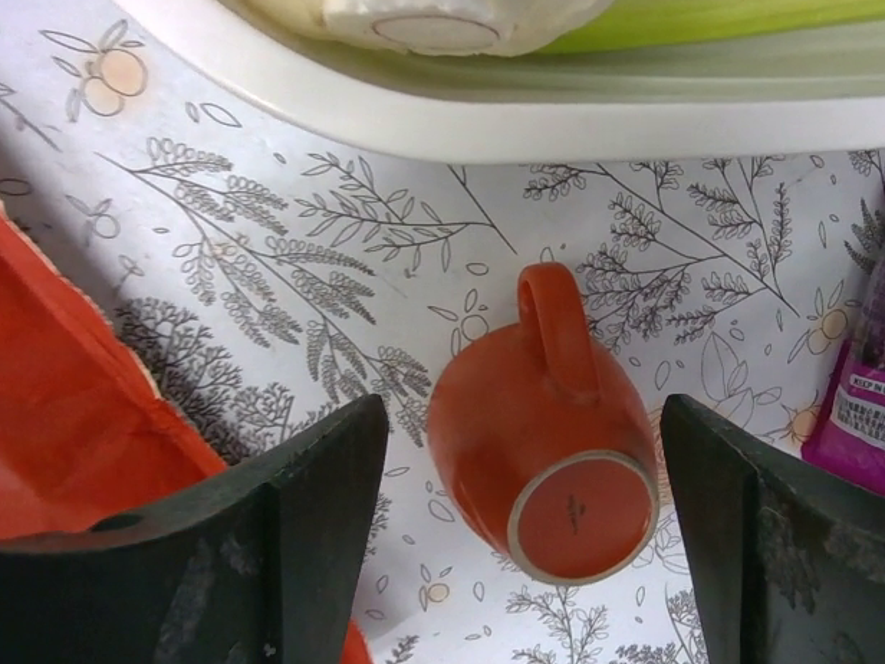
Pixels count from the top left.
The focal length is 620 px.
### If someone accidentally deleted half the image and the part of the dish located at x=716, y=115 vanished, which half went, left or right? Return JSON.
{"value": "right"}

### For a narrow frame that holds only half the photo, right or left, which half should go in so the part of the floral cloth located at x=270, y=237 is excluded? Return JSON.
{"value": "right"}

